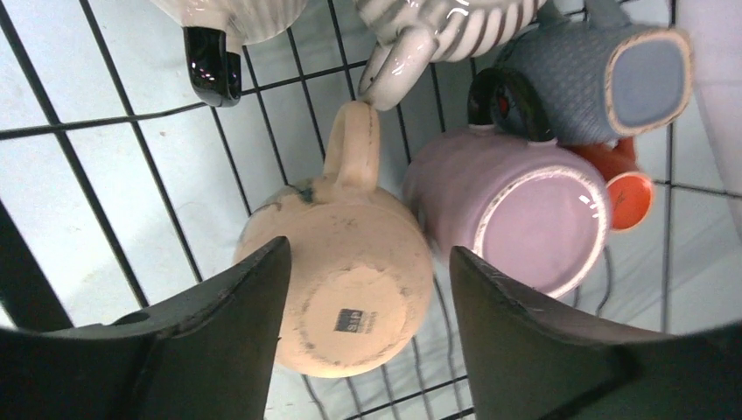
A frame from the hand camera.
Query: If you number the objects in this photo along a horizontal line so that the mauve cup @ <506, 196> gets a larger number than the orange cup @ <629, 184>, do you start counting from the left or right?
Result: right
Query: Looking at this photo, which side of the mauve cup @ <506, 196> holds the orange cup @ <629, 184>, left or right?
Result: right
